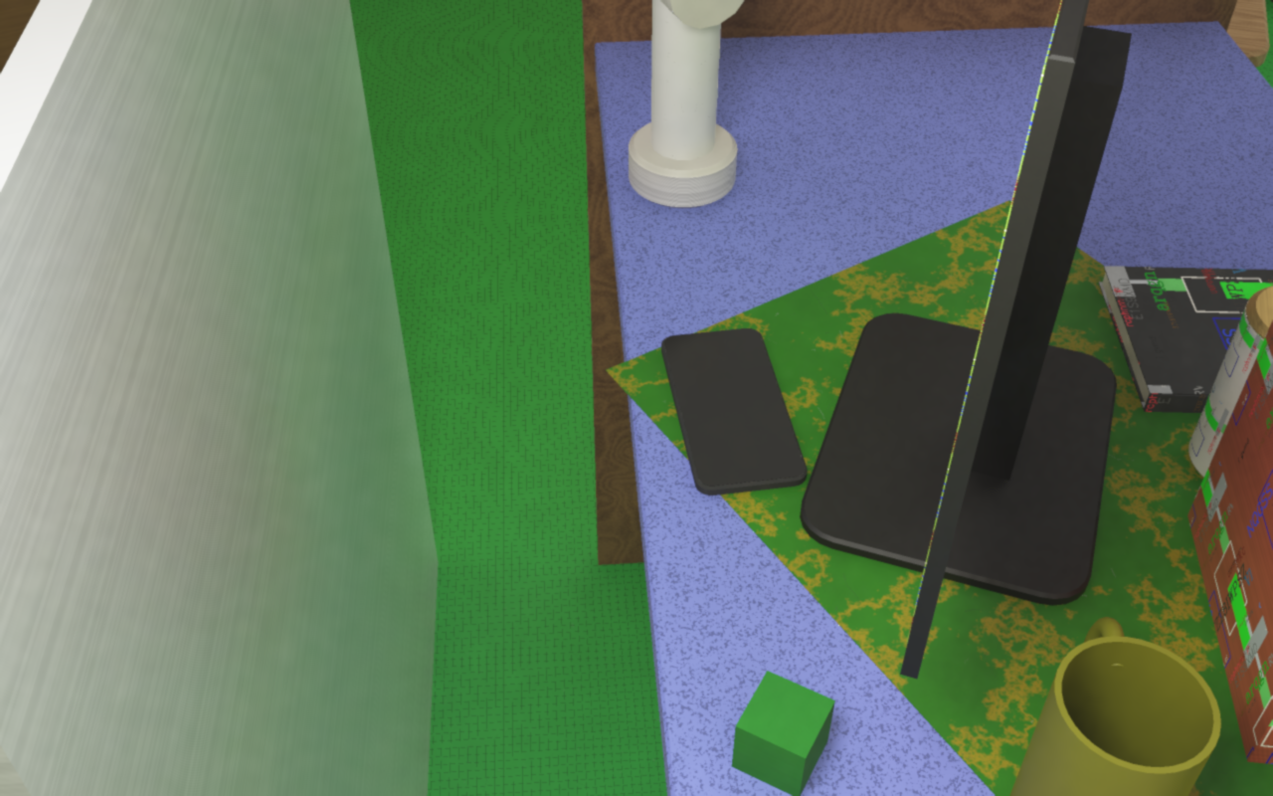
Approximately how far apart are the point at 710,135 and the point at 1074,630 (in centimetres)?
46.9

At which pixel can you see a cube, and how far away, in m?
(782, 733), 0.646 m

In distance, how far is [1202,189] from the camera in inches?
41.29

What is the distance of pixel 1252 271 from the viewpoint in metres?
0.946

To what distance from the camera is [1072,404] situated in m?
0.854

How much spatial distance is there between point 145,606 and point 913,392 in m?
0.505

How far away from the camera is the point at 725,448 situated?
828 millimetres

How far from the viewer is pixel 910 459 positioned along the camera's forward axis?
2.686 ft

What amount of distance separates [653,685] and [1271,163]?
900mm

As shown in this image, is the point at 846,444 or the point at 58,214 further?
the point at 846,444

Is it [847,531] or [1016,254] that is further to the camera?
[847,531]

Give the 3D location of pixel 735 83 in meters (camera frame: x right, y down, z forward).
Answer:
(0.087, -0.278, 1.166)

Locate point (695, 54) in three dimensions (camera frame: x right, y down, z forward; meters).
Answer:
(0.043, -0.248, 0.953)

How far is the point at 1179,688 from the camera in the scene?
0.599 m

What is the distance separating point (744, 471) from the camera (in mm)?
813

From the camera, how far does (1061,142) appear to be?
25.54 inches

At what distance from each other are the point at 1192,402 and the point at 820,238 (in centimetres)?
29.1

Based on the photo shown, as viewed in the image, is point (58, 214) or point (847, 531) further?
point (847, 531)

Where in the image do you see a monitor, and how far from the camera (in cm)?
(926, 377), 87.3 cm
